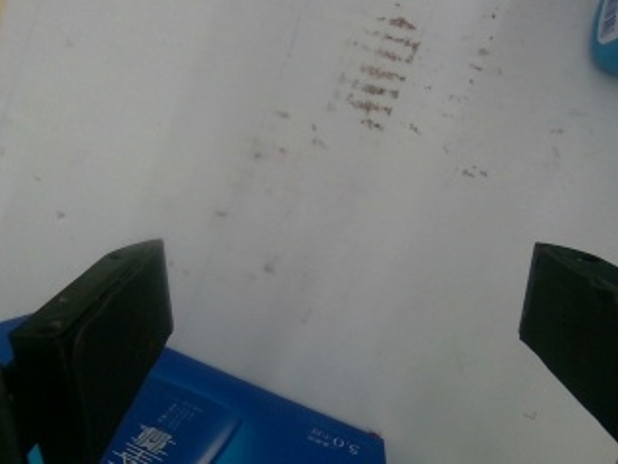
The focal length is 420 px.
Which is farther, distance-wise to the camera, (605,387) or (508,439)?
(508,439)

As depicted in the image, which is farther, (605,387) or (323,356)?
(323,356)

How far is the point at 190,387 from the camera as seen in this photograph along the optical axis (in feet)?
0.847

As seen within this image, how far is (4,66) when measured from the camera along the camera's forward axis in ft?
0.967

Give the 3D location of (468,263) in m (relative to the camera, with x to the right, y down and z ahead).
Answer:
(0.103, 0.021, 0.273)

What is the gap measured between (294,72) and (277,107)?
0.025m

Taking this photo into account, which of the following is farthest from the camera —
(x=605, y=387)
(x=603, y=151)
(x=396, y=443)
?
(x=396, y=443)

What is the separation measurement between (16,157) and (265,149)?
0.183 meters

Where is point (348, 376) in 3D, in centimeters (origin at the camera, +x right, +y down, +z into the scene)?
(2.7, 9.8, 28.5)

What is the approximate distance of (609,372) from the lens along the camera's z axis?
6.9cm

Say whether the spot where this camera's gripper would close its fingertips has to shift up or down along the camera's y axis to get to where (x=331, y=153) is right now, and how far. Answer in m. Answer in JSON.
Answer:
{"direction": "up", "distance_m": 0.059}

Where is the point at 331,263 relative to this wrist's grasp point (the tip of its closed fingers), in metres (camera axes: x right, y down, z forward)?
(0.007, 0.014, 0.167)

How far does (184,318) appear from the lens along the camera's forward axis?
29.3 cm

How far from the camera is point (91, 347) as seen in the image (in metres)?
0.065

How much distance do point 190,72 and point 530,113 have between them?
0.732 ft

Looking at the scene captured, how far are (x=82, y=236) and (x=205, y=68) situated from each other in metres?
0.147

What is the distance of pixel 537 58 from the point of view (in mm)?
263

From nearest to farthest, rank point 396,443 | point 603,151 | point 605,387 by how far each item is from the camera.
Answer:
point 605,387, point 603,151, point 396,443

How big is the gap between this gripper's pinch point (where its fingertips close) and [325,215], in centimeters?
16.7

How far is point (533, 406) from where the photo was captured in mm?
275

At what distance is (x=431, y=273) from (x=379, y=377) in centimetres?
7.9

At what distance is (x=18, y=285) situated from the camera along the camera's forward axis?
11.98 inches

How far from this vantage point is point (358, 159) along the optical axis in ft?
0.904

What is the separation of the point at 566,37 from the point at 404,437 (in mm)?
278

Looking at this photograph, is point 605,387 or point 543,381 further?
point 543,381

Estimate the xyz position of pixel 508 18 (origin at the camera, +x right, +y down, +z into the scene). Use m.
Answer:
(0.125, -0.134, 0.263)

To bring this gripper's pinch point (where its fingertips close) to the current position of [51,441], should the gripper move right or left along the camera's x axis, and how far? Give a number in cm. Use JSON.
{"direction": "left", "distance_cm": 4.7}
